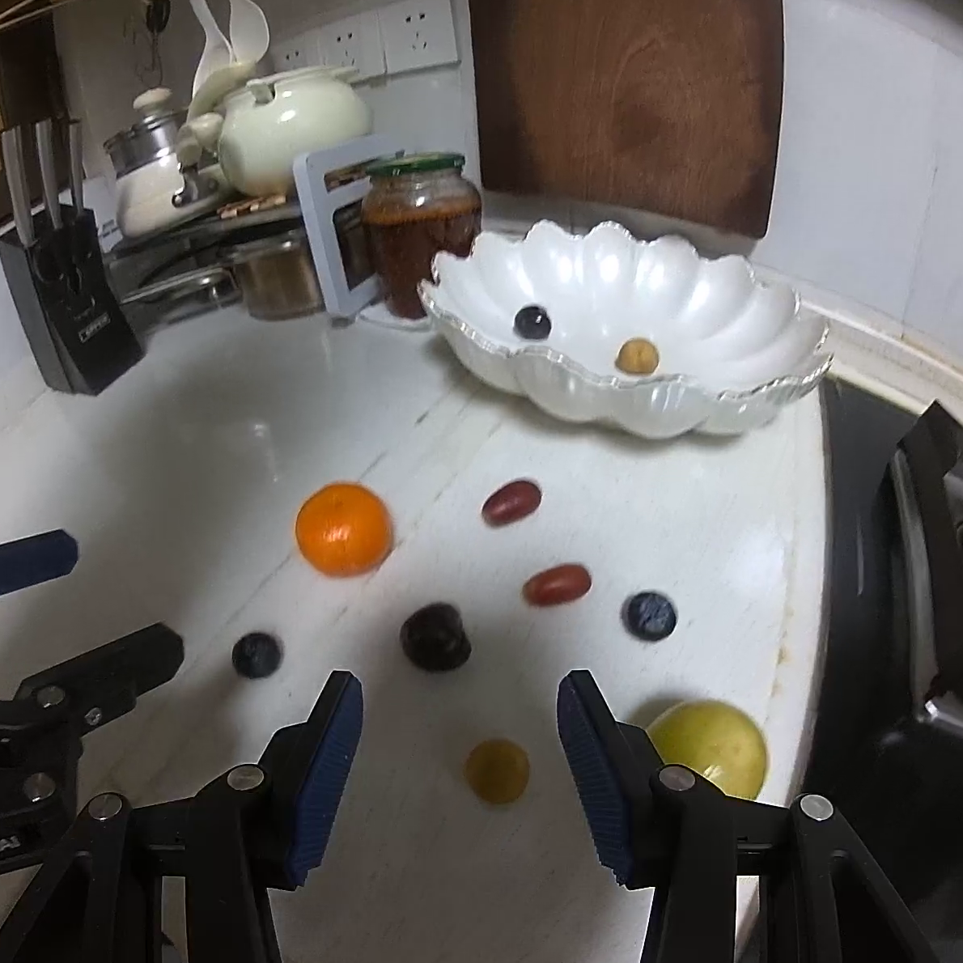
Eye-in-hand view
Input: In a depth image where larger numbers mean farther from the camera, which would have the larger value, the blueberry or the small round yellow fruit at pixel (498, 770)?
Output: The blueberry.
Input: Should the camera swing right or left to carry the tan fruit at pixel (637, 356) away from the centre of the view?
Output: Left.
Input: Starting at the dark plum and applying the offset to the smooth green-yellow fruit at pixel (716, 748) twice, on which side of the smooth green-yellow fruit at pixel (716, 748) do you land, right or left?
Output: Right.
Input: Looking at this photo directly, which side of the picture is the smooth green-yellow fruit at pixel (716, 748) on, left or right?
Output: Right.
